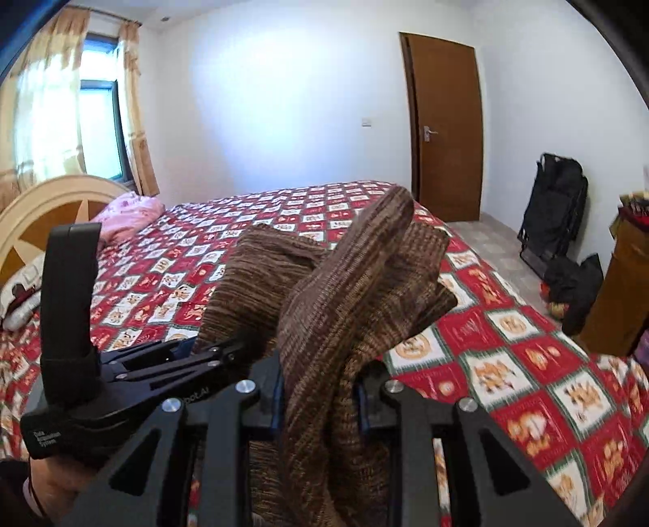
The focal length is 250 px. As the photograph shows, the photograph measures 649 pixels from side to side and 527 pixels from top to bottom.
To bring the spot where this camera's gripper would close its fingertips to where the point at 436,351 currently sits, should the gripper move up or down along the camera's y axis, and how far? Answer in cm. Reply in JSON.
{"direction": "down", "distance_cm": 5.8}

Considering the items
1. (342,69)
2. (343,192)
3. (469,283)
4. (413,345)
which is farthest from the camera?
(342,69)

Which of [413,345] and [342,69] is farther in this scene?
[342,69]

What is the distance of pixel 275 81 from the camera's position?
5.331ft

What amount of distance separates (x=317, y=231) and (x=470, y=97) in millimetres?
2260

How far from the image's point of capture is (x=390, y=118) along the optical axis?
1810mm

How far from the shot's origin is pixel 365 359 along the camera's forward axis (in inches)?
3.44

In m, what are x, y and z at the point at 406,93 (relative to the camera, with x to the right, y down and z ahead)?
(0.790, -1.650, 1.664)

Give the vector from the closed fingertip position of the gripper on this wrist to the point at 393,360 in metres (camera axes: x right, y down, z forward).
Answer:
(0.096, 0.068, 0.169)

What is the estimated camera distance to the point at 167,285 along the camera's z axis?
1.830 feet

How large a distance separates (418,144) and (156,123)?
7.932 ft

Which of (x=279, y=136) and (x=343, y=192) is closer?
(x=343, y=192)

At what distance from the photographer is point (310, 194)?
120.8cm

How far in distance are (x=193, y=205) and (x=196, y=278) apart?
1.145m

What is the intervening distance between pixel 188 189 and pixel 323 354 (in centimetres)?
249.4

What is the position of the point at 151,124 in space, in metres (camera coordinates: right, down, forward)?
(-1.511, -1.410, 1.577)

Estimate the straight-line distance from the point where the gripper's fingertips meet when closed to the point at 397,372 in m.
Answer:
0.196

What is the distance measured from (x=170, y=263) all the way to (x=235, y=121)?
175.9cm

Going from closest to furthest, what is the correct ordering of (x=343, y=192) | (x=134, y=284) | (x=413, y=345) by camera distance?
(x=413, y=345) → (x=134, y=284) → (x=343, y=192)

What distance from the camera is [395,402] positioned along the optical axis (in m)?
0.068

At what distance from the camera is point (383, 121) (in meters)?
1.826

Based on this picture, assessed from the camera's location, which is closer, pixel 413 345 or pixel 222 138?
pixel 413 345

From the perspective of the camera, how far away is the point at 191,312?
443 millimetres

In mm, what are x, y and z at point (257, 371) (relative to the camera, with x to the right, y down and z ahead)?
(-22, 34, 86)

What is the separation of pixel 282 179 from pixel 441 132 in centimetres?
152.3

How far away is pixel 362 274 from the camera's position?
0.094 metres

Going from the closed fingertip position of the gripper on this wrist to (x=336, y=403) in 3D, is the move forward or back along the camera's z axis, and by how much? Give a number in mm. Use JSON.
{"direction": "back", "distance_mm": 48}
